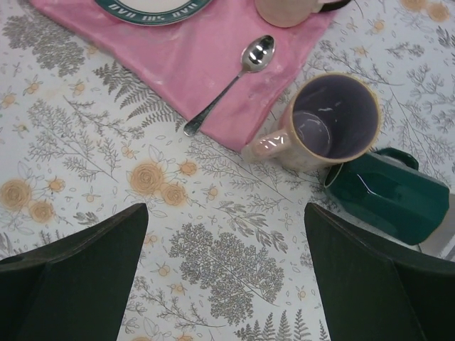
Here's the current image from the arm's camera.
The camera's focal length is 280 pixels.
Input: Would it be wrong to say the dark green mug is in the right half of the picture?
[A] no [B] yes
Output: [A]
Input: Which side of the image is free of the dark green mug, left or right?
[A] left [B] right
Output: [A]
